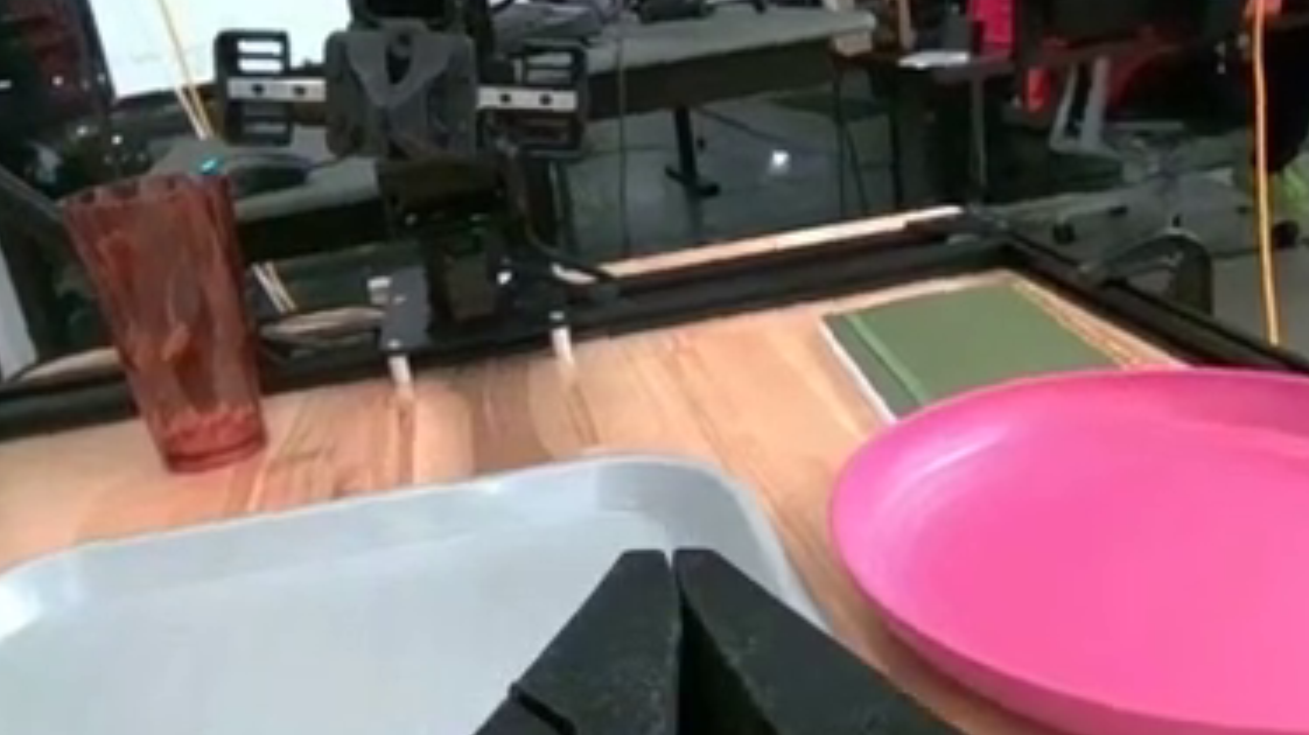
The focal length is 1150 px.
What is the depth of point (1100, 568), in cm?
42.6
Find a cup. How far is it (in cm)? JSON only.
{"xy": [152, 225], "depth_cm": 59.0}
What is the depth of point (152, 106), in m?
2.957
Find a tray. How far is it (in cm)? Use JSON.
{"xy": [208, 680], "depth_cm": 43.5}
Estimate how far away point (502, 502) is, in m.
0.515
